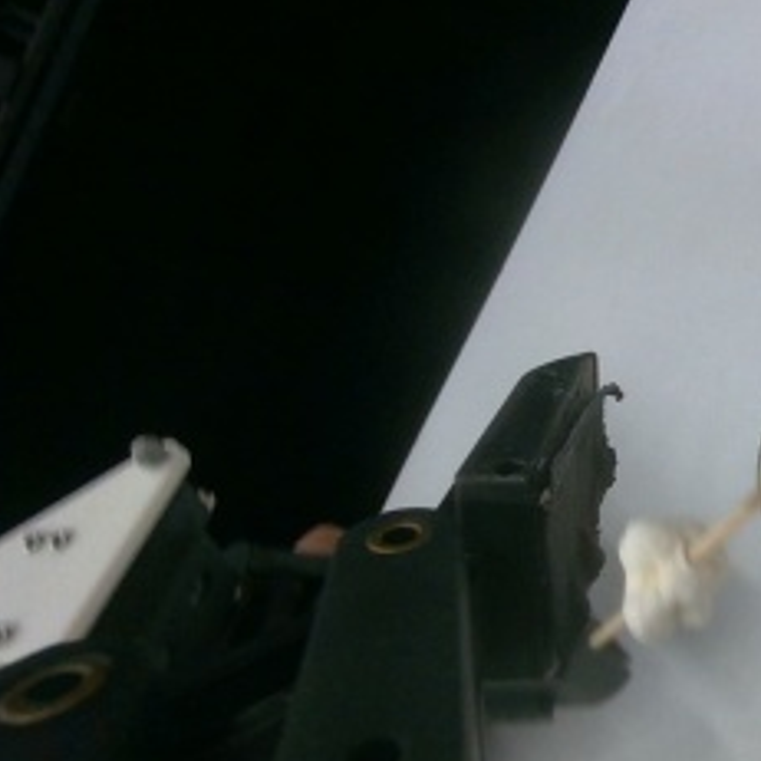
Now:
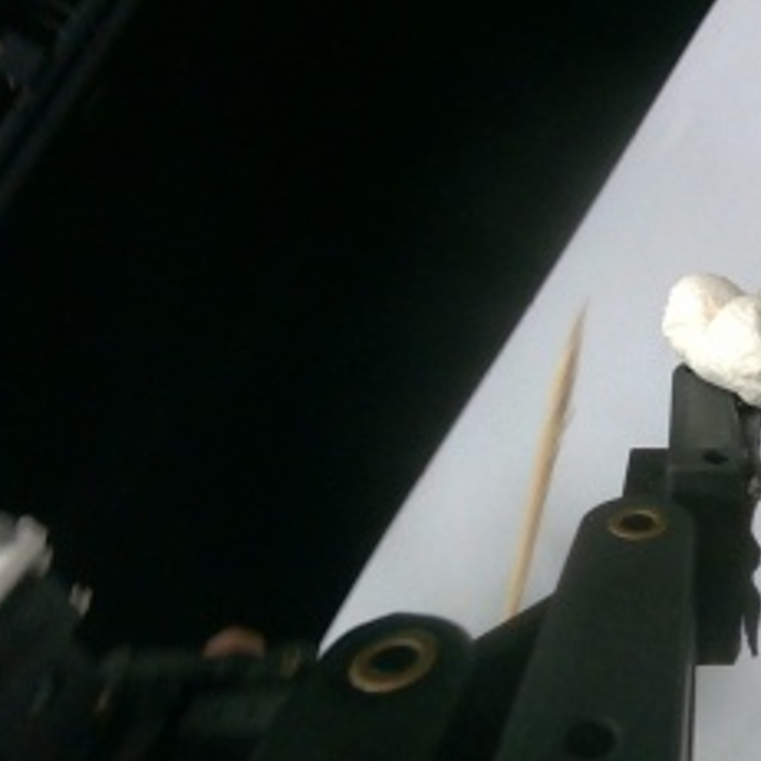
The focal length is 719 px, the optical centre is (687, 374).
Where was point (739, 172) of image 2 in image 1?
[673, 130]
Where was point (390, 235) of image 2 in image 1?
[376, 216]
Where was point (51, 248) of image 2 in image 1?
[51, 259]
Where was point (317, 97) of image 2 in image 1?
[288, 84]
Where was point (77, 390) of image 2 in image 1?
[96, 393]
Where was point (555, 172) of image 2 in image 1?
[531, 138]
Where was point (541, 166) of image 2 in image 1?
[517, 132]
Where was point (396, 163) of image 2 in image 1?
[373, 143]
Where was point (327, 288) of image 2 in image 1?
[321, 273]
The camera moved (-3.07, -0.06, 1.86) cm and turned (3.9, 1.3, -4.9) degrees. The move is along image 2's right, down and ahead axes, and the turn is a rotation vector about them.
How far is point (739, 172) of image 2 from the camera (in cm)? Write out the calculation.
In image 1: (673, 130)
Lens distortion: small
Without the rotation = (673, 130) rotated by (-3.9, -1.3, 4.9) degrees = (676, 182)
Shift in x = 676 - 739 = -63 px
Pixels from centre = 676 - 687 = -11 px
Depth = (focal length × move right - pixels from centre × move ahead) / shift = (719 × (-3.07) - (-11) × 1.86) / (-63) = (-2207.33 - (-20.46)) / (-63) = -2186.87 / (-63) = 34.7 cm
